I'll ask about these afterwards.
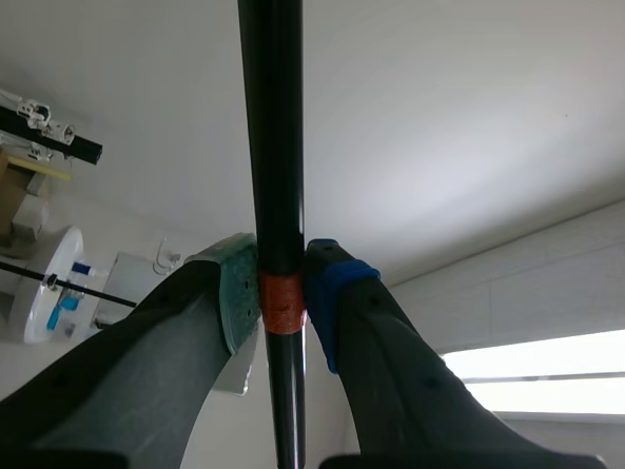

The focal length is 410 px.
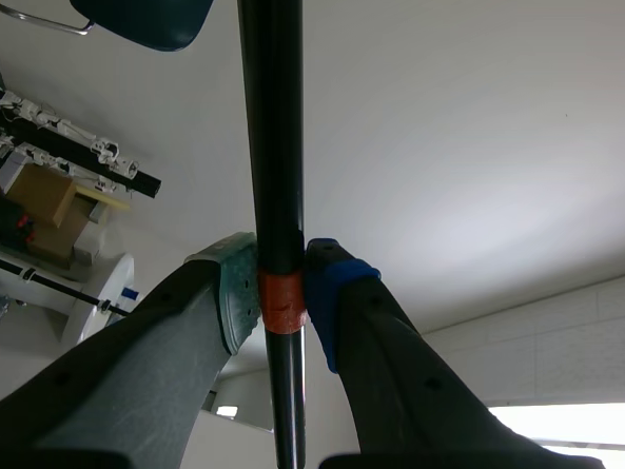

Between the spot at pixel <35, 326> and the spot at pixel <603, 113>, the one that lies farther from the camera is the spot at pixel <35, 326>.
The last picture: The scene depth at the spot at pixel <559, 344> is 1.68 m.
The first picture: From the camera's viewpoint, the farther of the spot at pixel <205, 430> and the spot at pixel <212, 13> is the spot at pixel <205, 430>.
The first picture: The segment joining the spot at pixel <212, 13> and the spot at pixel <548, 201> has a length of 1.38 m.
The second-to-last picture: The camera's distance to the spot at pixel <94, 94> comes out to 1.53 m.
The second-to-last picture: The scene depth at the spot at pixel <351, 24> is 1.09 m.
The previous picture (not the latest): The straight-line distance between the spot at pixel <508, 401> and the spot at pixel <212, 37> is 1.69 m.
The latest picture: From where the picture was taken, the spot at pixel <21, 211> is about 1.90 m away.
